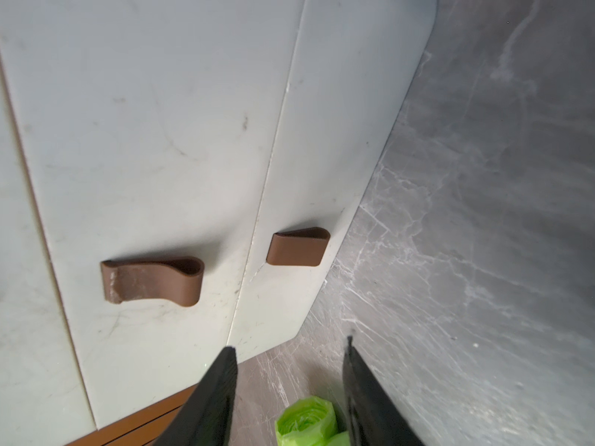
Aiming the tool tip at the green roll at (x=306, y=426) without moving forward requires 0.013 m to the right and 0.131 m down.
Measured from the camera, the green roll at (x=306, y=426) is 0.192 m away.
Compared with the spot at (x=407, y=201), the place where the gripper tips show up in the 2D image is lower.
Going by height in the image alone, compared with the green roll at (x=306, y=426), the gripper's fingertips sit higher.
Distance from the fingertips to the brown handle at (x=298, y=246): 0.063 m.
